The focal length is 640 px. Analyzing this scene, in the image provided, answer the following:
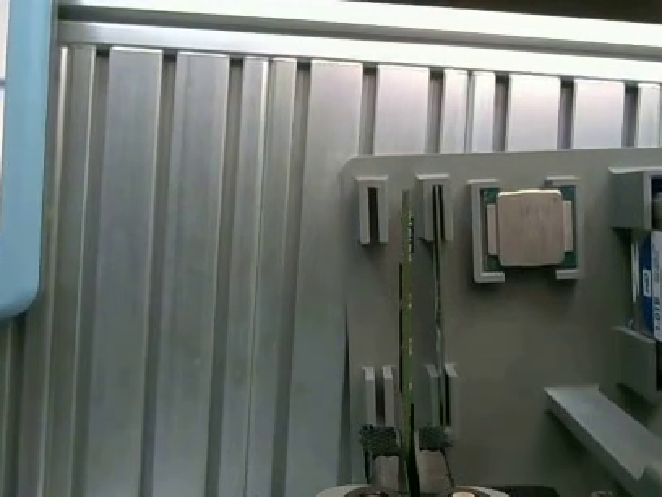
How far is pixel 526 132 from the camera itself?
0.373 meters

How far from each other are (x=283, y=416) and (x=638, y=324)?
215 mm

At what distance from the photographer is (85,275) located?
1.275ft

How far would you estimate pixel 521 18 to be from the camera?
0.371 metres

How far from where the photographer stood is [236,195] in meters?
0.384

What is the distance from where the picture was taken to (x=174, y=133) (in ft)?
1.251

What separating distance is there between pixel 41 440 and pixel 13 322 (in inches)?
2.85

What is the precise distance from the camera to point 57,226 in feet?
1.271

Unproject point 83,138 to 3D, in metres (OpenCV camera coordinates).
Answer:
(-0.146, -0.065, 0.383)

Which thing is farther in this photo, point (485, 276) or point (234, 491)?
point (234, 491)

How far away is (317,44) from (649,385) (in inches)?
10.61

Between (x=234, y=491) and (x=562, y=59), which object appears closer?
(x=562, y=59)

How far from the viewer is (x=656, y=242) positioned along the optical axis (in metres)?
0.330

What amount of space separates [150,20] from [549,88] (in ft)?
0.795

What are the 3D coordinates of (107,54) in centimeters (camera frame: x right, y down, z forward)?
(-13.2, -11.6, 38.2)

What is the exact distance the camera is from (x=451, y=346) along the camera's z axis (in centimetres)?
37.5

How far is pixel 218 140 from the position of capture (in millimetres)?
381

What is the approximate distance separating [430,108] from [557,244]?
0.109 metres

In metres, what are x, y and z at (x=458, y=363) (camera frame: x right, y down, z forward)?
(0.075, 0.067, 0.376)

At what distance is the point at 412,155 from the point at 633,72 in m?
0.145
